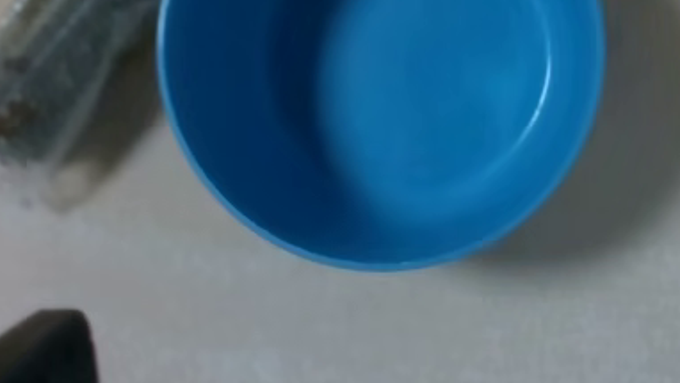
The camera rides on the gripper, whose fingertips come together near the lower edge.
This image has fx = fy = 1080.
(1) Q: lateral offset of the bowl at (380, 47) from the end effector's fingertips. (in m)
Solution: Left: 0.029 metres.
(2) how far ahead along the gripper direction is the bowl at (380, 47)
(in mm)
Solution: 212 millimetres.
